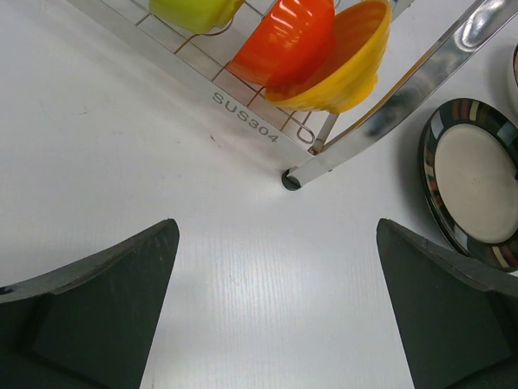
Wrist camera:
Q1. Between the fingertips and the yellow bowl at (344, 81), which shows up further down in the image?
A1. The fingertips.

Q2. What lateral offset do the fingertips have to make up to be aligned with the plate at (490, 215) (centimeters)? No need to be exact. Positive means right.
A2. +28

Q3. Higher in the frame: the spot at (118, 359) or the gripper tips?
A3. The gripper tips.

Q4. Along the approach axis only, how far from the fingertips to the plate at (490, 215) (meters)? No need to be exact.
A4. 0.17

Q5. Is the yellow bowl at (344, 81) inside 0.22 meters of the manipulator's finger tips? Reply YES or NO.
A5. YES.

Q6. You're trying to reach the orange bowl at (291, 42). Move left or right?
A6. right

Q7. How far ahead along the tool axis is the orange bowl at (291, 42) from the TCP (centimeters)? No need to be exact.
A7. 17

